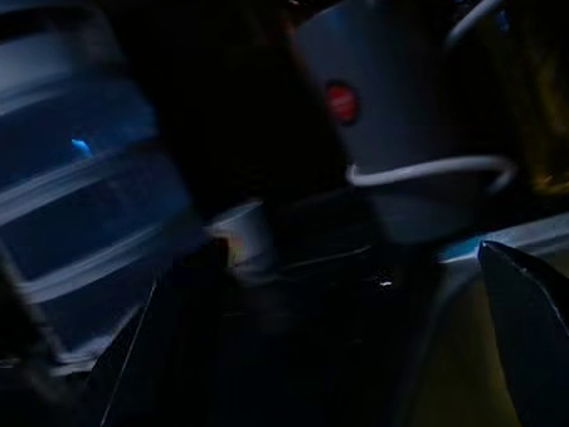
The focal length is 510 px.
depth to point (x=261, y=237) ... 633 mm
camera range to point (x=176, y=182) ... 638 mm
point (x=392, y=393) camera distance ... 320 mm
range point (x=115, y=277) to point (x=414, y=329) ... 351 mm
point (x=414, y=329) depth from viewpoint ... 377 mm
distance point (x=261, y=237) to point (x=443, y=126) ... 279 mm
